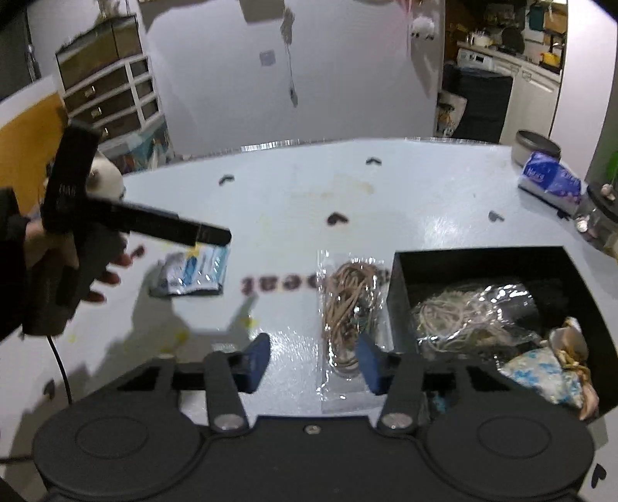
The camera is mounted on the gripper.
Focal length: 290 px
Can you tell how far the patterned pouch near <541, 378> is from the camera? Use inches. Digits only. 6.0
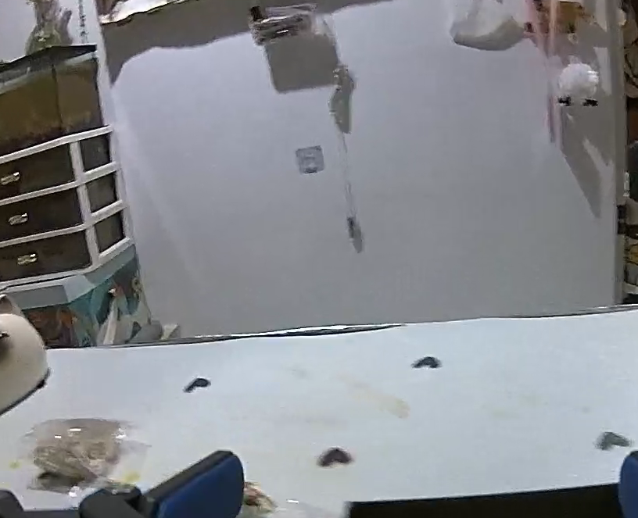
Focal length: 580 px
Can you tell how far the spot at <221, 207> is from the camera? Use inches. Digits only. 53.5
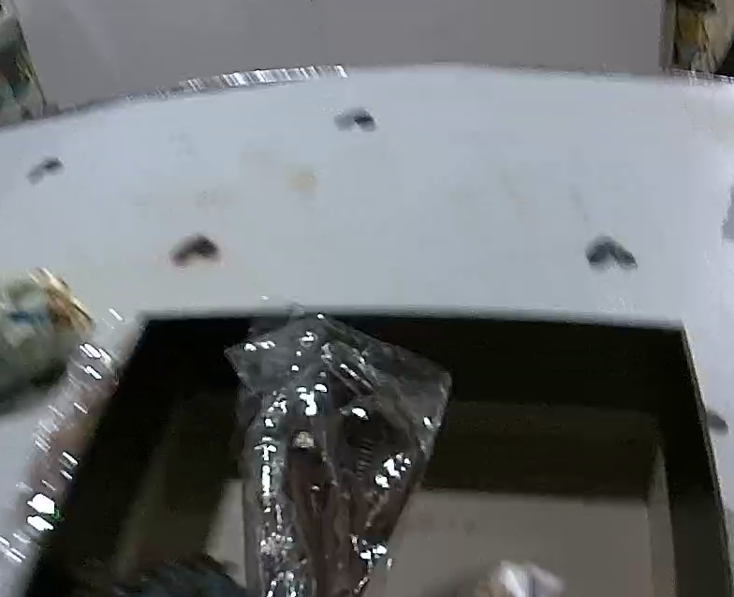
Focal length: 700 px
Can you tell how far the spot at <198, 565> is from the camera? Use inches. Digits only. 7.7
